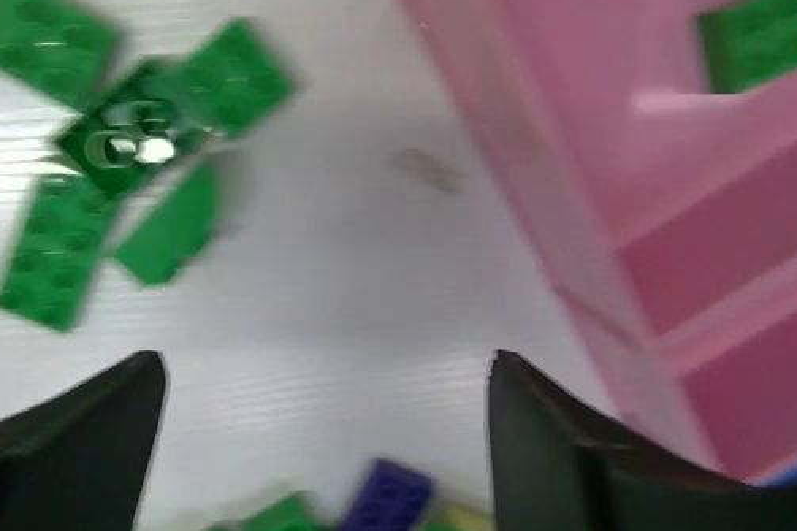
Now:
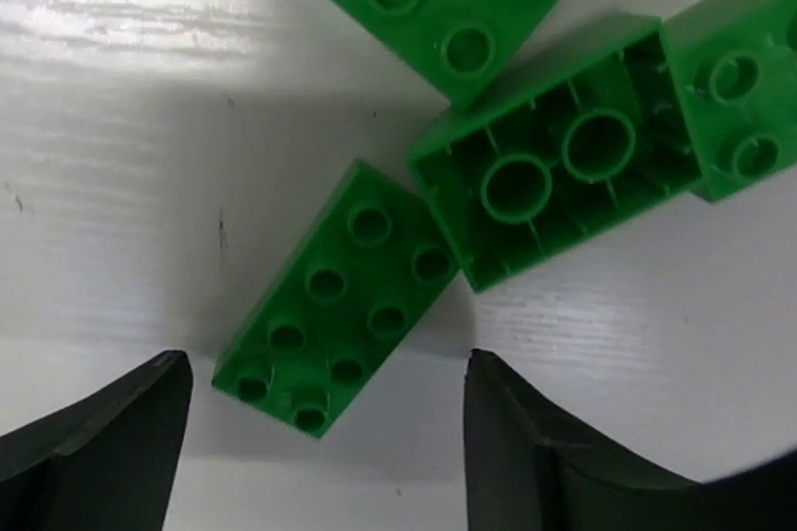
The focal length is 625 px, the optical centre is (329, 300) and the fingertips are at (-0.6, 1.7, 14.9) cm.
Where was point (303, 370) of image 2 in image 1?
[39, 282]
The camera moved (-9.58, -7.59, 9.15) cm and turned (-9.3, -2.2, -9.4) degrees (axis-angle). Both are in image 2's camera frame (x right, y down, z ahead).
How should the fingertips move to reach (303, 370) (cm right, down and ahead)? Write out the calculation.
Match in image 1: (39, 282)
Lens distortion: small
Without the rotation = (39, 282) rotated by (9.3, 2.2, 9.4) degrees = (76, 135)
Disparity in y = 135 - 370 = -235 px
Pixels from centre = 135 - 300 = -165 px
Depth = (focal length * move down - pixels from centre * move ahead) / disparity = (625 * (-7.59) - (-165) * 9.15) / (-235) = (-4743.75 - (-1509.75)) / (-235) = -3234 / (-235) = 13.8 cm
Right of the camera = (x - centre x) * depth / focal length = (303 - 329) * 13.8 / 625 = -0.6 cm
Down from the camera = (y - centre y) * depth / focal length = (370 - 300) * 13.8 / 625 = 1.5 cm
Offset = (right, down, depth) - fingertips = (-0.6, 1.5, 13.8) - (-0.6, 1.7, 14.9) = (0.0, -0.2, -1.1) cm
Is that point where the fingertips would close? maybe
